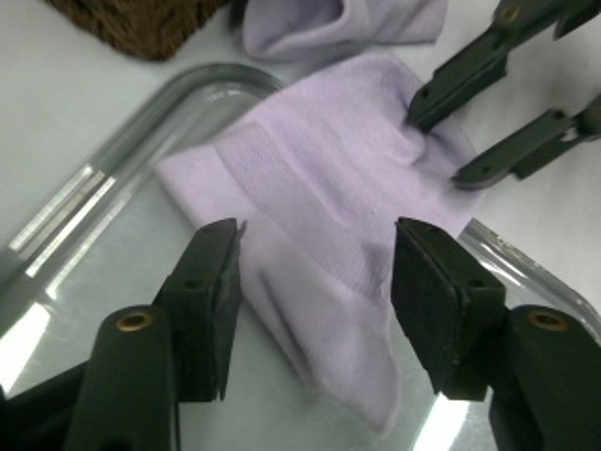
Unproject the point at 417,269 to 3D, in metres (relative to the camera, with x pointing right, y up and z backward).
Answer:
(0.023, -0.009, -0.083)

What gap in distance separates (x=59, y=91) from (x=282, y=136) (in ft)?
0.244

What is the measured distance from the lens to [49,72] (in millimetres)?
129

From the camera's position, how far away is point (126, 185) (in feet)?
0.409

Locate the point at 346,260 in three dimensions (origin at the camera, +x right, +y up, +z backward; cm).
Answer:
(1.3, -1.0, -11.5)

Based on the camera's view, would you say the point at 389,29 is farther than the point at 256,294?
Yes

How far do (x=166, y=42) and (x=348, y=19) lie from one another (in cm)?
6.3

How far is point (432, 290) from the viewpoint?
0.076 meters

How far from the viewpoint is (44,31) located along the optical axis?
5.20 inches

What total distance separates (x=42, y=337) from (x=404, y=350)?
0.352 feet

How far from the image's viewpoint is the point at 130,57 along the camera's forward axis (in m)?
0.140

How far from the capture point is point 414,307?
0.083m

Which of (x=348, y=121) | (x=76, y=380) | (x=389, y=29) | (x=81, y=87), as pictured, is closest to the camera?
(x=76, y=380)

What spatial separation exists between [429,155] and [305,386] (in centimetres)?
10.1

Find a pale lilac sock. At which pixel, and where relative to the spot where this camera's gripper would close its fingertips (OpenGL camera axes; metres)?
[322,198], offset (0.003, 0.016, -0.011)

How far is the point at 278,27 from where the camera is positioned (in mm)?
164

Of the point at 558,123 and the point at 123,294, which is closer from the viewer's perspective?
the point at 123,294

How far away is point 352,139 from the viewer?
0.149 meters
